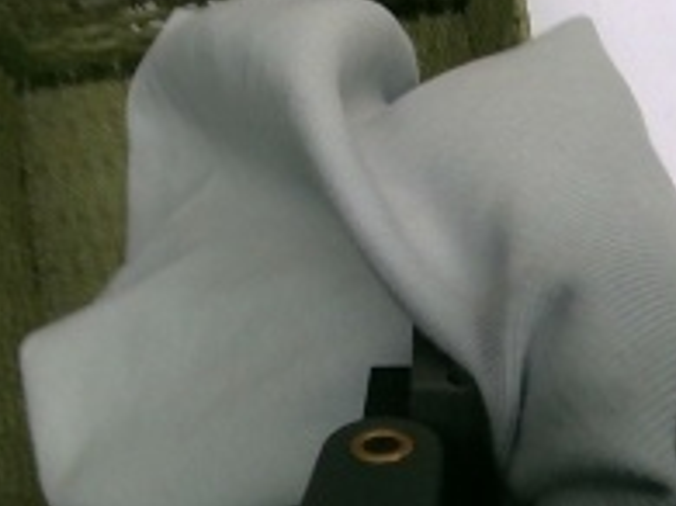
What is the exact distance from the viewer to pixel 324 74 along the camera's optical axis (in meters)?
0.10

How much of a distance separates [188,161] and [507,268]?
0.296 feet

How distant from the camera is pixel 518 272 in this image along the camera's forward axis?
7.9 cm

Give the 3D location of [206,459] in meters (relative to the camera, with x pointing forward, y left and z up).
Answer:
(0.132, 0.022, -0.036)

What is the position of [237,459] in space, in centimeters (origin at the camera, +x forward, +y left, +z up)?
(12.8, 1.7, -3.5)

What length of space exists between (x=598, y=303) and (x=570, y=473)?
1.7 centimetres

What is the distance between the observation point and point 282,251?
0.428 feet

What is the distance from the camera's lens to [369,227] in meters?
0.09

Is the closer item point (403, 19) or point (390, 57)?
point (390, 57)

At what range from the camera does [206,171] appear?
0.492 feet

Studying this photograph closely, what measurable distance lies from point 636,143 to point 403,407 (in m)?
0.04

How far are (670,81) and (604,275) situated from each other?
1.260 ft

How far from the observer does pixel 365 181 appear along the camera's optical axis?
0.09 m

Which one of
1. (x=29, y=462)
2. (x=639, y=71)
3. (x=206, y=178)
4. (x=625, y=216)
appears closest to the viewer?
(x=625, y=216)

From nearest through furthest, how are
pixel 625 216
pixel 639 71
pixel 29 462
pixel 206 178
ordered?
pixel 625 216 → pixel 206 178 → pixel 29 462 → pixel 639 71

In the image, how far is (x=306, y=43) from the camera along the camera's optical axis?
0.348 feet

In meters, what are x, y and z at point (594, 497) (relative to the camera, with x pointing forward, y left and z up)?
(0.070, -0.025, -0.024)

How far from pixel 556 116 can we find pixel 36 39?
36.5 centimetres

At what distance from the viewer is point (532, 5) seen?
1.389 feet

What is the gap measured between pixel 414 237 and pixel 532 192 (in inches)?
0.63

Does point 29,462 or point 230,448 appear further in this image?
point 29,462

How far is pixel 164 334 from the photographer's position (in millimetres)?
146

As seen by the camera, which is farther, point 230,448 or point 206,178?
point 206,178
